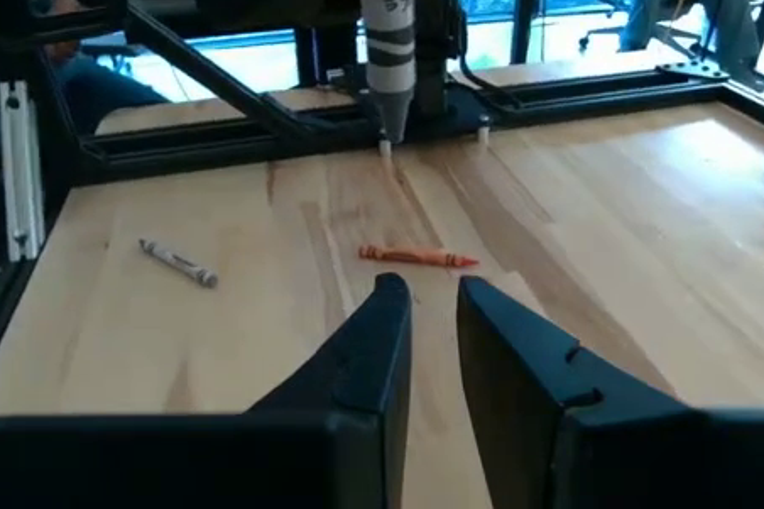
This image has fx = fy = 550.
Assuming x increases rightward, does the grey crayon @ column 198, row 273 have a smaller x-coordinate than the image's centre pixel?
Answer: Yes.
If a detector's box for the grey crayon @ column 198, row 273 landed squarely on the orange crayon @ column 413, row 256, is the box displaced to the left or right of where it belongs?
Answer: Right.
